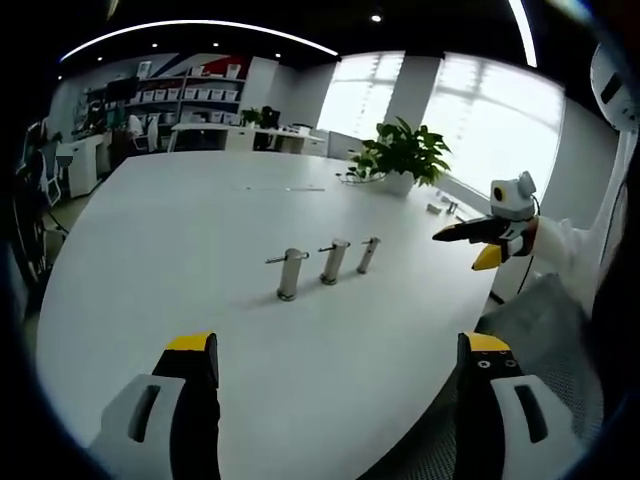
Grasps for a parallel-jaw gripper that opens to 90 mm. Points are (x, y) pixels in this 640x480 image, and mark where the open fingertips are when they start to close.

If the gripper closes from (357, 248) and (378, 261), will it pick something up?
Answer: Yes

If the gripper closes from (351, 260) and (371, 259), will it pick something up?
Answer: No

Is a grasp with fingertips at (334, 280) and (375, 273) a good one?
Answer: No

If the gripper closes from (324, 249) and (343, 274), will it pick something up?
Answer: Yes

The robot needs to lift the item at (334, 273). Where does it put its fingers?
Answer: [[319, 256], [345, 269]]

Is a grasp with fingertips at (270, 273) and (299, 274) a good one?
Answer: No

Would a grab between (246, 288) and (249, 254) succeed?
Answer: No

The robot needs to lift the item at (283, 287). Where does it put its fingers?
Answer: [[249, 275], [317, 273]]

